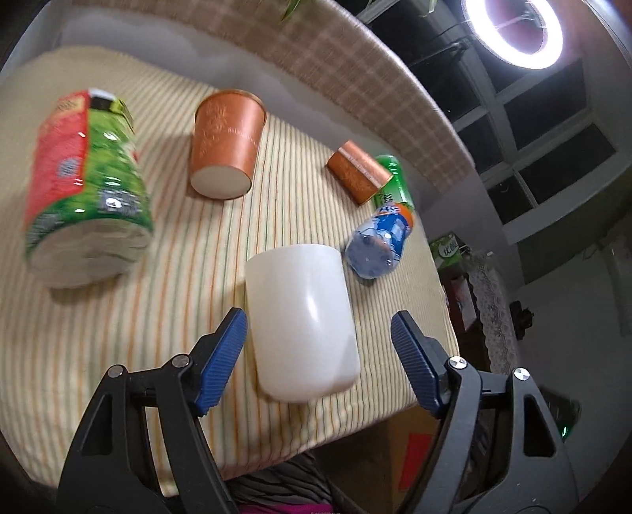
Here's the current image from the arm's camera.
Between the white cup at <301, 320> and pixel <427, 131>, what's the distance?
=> 45.8 cm
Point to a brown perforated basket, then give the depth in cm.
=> I can't answer that: there isn't a brown perforated basket in the photo.
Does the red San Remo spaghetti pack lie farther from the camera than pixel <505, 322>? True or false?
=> This image doesn't seem to have a red San Remo spaghetti pack in it.
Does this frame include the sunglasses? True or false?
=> False
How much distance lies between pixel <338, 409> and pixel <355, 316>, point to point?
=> 10.7 cm
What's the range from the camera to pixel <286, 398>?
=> 12.7 cm
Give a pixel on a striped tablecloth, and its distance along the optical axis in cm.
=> <166, 276>, 14.8 cm
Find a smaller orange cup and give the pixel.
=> <357, 171>
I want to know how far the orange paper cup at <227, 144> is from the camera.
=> 16.5 cm
